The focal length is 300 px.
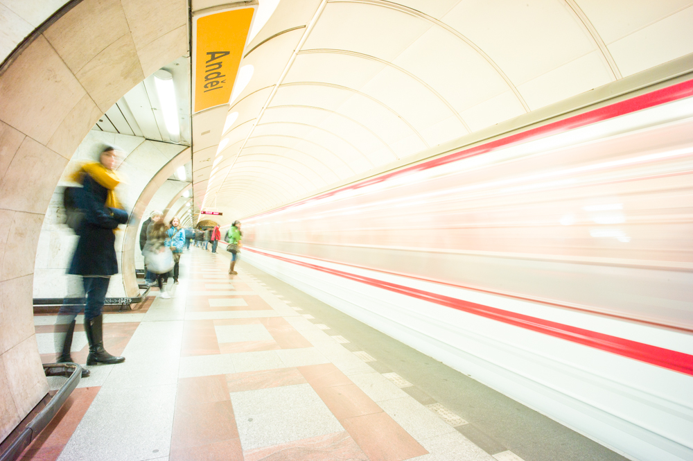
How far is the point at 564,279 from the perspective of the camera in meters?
2.38

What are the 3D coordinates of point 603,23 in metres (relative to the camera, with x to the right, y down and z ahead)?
(3.61, -2.90, 4.25)

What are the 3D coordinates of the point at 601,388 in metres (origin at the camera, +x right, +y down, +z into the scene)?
(1.76, 1.09, 2.09)

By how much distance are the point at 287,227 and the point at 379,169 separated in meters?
6.00

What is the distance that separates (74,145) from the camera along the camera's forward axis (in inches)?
89.0

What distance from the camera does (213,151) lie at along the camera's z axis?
7961mm

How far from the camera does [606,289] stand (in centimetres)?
213

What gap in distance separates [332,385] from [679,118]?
10.8 feet

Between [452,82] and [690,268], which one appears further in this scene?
[452,82]

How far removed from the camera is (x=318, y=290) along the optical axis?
7.42 metres

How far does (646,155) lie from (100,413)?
4.19 m

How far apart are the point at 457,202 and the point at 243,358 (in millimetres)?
3037

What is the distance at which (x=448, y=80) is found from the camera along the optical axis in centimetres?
615

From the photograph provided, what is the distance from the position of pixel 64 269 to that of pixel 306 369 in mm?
4345

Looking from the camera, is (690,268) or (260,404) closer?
(690,268)

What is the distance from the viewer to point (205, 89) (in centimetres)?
416

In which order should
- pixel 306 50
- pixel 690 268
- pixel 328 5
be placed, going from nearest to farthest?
pixel 690 268
pixel 328 5
pixel 306 50

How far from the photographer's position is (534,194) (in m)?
2.68

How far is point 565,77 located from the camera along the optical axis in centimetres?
513

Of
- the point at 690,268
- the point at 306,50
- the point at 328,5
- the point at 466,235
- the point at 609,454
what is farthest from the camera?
the point at 306,50

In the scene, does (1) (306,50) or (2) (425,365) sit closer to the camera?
(2) (425,365)

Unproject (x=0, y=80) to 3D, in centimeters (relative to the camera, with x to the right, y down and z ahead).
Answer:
(-166, -72, 146)

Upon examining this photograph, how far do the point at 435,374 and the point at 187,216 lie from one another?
35.0 metres
